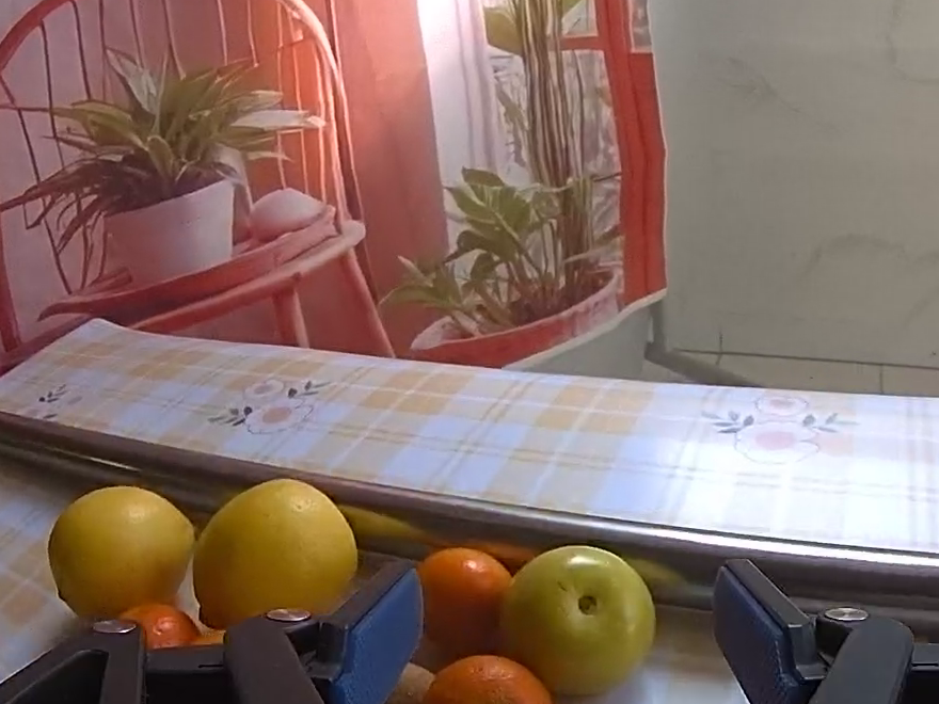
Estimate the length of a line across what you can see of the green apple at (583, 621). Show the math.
Real span ~ 4.6 cm
Endpoints: (521, 569), (637, 667)
Apparent span = sqrt((637 - 521)**2 + (667 - 569)**2) = 152 px
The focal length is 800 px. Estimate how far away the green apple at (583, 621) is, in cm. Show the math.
Distance = focal length * real span / apparent span = 800 * 4.6 / 152 = 24.2 cm
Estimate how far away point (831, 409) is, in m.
0.380
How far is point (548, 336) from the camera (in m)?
1.110
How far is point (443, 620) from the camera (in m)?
0.252
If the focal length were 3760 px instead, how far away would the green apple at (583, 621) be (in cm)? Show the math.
Distance = focal length * real span / apparent span = 3760 * 4.6 / 152 = 113.8 cm
